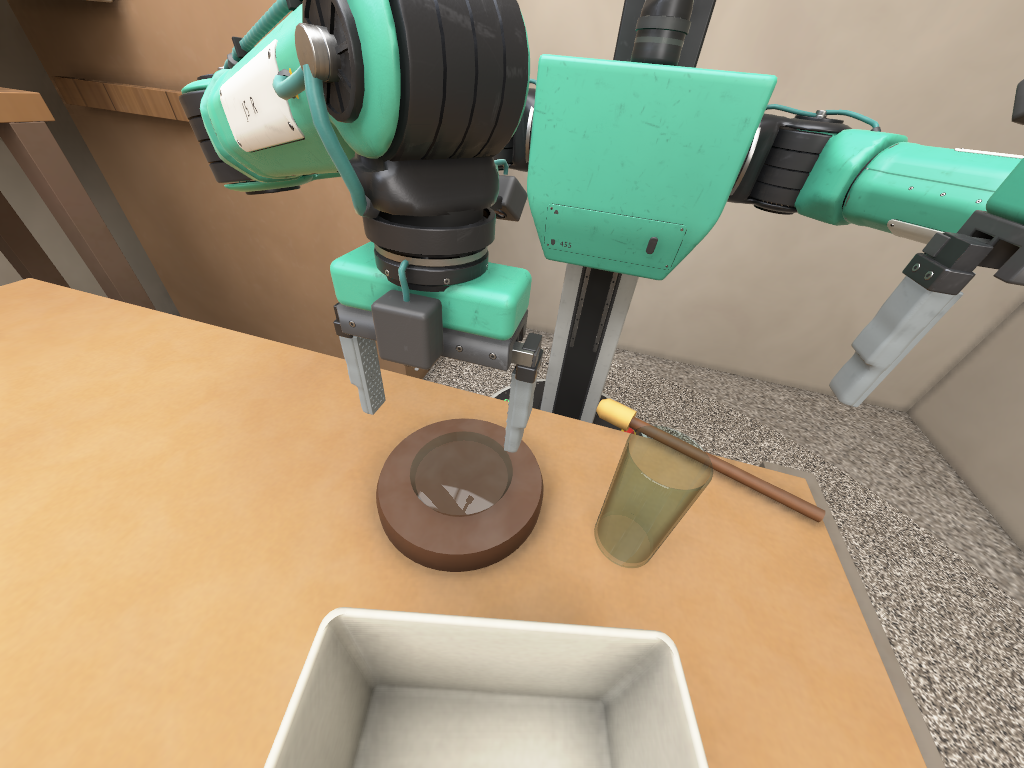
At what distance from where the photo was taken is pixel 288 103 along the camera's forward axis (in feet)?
0.605

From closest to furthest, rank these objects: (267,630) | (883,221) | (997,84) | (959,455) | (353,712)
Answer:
1. (353,712)
2. (267,630)
3. (883,221)
4. (997,84)
5. (959,455)

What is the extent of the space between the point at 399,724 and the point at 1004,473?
2.255 m

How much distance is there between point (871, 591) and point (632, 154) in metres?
1.477

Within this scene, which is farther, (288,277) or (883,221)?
(288,277)

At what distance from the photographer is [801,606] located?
38.2 centimetres

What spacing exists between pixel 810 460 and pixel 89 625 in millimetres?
2041

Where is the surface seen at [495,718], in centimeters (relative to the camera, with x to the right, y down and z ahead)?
(-1.3, 26.7, 29.1)

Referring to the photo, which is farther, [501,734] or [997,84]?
[997,84]

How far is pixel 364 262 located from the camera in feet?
0.678

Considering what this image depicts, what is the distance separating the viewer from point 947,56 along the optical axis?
1.159 metres

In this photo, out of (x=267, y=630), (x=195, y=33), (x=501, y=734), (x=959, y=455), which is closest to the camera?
(x=501, y=734)

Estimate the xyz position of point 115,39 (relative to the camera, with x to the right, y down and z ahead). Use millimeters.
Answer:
(-1163, -1011, 1068)

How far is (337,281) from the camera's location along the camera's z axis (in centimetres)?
21.0

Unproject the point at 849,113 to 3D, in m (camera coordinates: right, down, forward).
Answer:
(0.464, -0.372, 0.500)

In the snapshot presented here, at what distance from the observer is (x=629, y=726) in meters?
0.248

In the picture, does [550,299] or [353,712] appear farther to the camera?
[550,299]

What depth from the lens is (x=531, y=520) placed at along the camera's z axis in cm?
40.4

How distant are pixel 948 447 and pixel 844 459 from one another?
0.510 metres

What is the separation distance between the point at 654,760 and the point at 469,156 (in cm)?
34.5

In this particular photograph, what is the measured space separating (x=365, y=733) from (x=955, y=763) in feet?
4.591

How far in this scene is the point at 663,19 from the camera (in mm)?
503

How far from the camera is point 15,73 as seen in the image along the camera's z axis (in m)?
1.286
